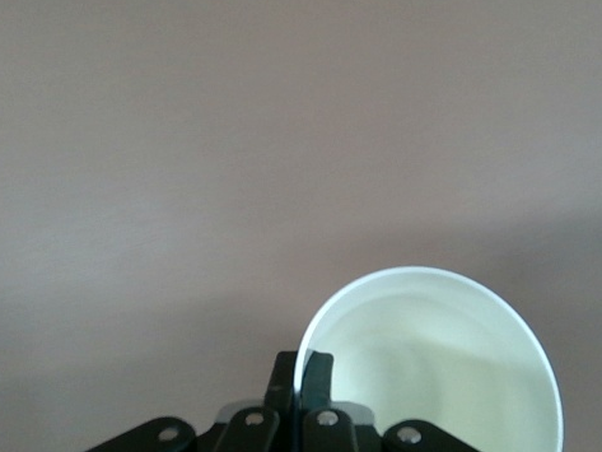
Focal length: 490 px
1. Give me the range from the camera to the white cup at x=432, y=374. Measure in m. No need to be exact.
0.19 meters
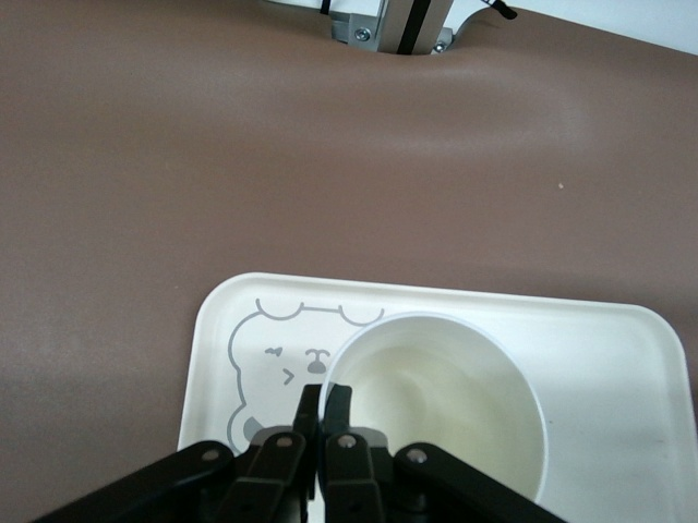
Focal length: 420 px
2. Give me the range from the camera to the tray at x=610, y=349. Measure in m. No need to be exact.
0.28 meters
